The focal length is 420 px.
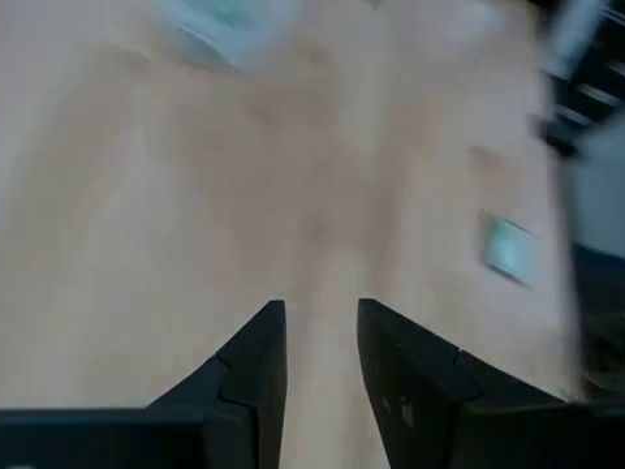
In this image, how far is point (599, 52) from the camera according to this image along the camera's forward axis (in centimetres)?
56.8

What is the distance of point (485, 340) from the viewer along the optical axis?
12.42 inches

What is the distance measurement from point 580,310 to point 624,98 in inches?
16.44

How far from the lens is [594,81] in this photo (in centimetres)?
60.0

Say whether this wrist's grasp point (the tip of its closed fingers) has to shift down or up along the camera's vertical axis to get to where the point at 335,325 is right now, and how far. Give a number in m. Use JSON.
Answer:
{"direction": "down", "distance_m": 0.039}

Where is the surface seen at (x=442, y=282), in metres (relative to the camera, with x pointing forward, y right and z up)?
(0.322, 0.096, -0.035)

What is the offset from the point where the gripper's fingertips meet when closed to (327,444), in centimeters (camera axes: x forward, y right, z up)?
(13.8, 0.7, -10.4)

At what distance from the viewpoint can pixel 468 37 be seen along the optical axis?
45.1 cm

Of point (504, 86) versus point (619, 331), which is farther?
point (504, 86)

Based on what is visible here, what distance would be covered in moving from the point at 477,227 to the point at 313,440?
21.4 cm

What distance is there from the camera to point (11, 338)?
0.21 metres

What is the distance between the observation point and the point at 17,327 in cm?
21.2

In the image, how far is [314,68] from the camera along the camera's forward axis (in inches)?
14.15

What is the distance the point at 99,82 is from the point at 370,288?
238 millimetres

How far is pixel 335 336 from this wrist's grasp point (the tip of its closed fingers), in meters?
0.17

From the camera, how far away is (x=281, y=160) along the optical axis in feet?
1.02

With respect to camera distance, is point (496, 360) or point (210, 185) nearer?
point (210, 185)

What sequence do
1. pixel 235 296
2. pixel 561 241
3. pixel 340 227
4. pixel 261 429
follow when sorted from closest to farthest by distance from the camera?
pixel 261 429 → pixel 235 296 → pixel 340 227 → pixel 561 241

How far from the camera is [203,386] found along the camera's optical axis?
6.2 centimetres

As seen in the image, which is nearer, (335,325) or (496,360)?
(335,325)

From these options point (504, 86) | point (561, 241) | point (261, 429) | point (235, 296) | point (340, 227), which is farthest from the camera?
point (504, 86)

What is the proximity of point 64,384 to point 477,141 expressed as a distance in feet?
1.22

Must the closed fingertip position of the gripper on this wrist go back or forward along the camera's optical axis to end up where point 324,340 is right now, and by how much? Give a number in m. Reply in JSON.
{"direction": "forward", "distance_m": 0.162}

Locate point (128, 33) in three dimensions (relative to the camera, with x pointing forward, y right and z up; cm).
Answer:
(30.7, -13.9, 15.2)

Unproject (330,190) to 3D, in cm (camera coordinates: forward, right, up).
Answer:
(31.7, 1.2, 3.3)

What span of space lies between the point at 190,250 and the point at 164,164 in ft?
0.21
